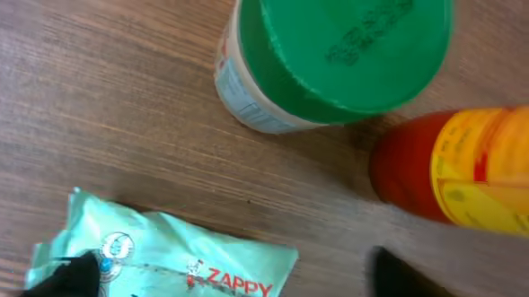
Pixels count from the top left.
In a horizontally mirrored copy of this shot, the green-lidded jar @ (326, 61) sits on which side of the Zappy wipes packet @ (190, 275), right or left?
left
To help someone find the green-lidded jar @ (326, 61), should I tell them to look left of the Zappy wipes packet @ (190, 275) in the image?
no
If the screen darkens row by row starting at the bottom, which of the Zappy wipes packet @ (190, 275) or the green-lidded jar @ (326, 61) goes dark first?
the Zappy wipes packet
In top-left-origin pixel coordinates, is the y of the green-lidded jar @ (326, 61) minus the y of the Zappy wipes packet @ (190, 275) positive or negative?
negative
